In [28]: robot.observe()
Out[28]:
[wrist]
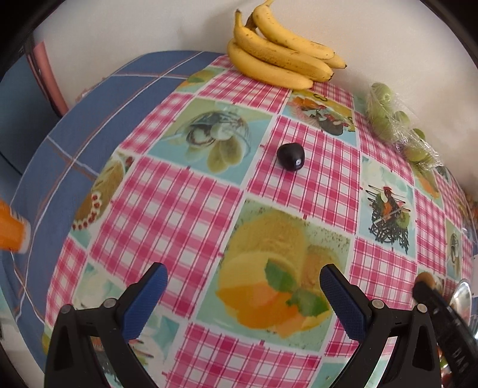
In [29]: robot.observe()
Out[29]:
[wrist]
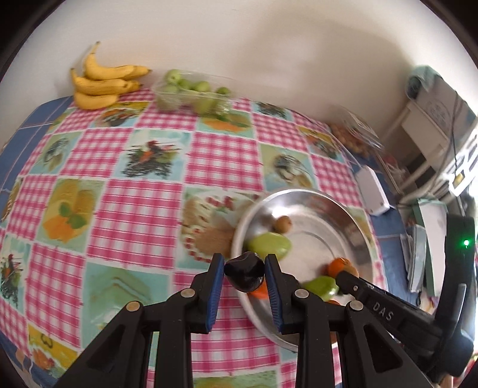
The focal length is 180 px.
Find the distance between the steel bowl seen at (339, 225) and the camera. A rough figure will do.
282 mm
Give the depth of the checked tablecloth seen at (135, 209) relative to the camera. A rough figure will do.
217 mm
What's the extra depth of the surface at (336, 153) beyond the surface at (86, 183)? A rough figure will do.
206 mm
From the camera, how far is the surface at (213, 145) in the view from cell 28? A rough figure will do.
192 mm
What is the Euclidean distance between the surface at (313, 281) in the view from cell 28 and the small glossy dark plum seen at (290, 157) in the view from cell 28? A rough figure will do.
118 mm
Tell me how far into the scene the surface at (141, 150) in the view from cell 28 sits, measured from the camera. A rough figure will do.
183 mm
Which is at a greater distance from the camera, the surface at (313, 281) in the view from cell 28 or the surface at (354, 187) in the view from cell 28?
The surface at (354, 187) in the view from cell 28
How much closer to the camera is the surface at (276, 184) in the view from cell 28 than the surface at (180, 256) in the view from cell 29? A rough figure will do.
29 mm
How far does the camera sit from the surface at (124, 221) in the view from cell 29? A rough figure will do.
205 mm
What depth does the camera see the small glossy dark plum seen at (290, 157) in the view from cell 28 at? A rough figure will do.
169 mm
